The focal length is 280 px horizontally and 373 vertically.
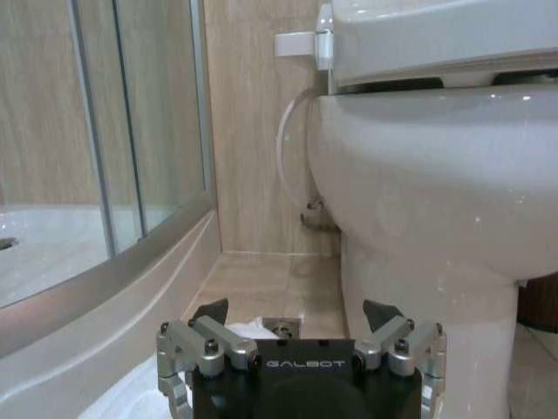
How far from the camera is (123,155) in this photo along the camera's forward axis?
61.4cm

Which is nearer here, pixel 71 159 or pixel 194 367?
pixel 194 367

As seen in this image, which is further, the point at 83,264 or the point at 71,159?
the point at 71,159

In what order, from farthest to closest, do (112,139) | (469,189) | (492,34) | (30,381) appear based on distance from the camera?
(112,139), (30,381), (469,189), (492,34)

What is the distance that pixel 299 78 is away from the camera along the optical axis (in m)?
0.928

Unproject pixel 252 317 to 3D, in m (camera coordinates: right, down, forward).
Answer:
(-0.085, 0.208, 0.759)

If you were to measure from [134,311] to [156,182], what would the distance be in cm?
23.3

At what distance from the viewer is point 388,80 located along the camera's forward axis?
0.320 m

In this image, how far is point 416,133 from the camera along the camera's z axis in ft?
0.993

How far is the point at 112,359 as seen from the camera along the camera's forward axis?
1.841 ft

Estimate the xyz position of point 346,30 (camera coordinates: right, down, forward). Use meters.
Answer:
(0.085, -0.187, 0.388)

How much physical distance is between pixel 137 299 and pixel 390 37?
60.7 centimetres

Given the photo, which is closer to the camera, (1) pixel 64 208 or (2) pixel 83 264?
(2) pixel 83 264

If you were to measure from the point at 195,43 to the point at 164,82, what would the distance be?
19.9 cm

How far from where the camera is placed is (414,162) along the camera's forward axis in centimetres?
30.7

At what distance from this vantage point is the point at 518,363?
0.589 m

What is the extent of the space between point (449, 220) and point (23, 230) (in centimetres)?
131.1

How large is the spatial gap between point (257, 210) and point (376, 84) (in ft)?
2.329

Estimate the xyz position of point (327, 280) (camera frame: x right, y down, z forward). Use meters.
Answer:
(0.135, 0.158, 0.891)

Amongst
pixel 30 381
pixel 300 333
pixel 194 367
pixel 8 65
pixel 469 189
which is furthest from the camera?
pixel 8 65

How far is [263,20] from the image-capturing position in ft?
2.965

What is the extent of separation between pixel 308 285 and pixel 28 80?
1.138m

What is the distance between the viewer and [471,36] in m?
0.243
